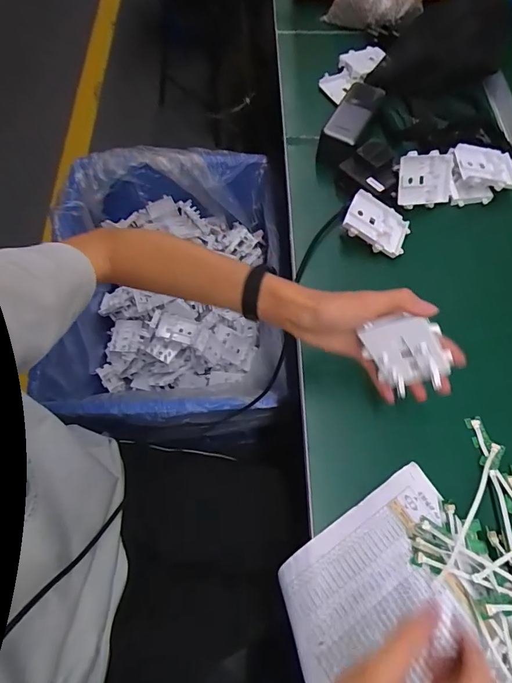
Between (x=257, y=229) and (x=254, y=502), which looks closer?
(x=254, y=502)

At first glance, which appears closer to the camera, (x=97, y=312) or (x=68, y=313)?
(x=68, y=313)

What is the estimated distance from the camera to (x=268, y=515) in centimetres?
55.1

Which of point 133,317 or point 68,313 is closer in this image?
point 68,313

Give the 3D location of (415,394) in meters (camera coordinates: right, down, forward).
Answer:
(0.160, 0.053, 0.401)

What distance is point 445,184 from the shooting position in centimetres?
54.9

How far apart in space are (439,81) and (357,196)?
311mm

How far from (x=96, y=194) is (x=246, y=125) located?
0.602 metres

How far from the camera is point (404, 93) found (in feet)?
2.113

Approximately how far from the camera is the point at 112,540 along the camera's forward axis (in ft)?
1.550

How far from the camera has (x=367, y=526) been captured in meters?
0.395

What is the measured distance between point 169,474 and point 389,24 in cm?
82.0

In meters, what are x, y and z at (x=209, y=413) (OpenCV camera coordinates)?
(-0.070, 0.109, 0.610)

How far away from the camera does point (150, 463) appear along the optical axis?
58.6cm

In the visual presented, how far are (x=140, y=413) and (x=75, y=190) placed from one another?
1.453 feet

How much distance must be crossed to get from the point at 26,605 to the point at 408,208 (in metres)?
0.600

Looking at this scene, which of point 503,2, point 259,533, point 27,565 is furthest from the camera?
point 503,2

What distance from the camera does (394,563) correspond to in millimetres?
384

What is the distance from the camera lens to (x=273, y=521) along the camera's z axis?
54.7cm

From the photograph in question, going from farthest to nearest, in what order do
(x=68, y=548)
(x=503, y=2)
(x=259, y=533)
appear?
1. (x=503, y=2)
2. (x=259, y=533)
3. (x=68, y=548)

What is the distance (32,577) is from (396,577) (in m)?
0.327

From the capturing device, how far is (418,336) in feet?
1.179

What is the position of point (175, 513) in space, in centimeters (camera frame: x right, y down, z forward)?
(-11.0, 23.6, 55.2)
